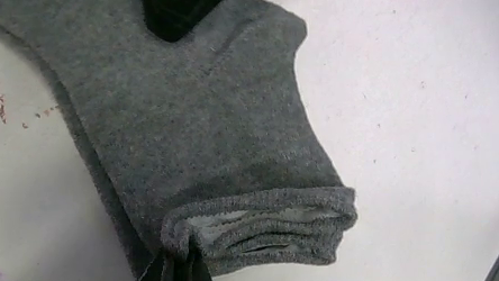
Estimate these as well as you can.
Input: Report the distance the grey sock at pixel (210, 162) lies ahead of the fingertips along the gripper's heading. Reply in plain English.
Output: Along the gripper's pointing direction, the grey sock at pixel (210, 162) lies ahead of the fingertips by 1.2 inches.
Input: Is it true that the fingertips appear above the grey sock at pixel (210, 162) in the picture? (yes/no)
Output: No.
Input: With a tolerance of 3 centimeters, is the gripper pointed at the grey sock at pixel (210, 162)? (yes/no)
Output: yes
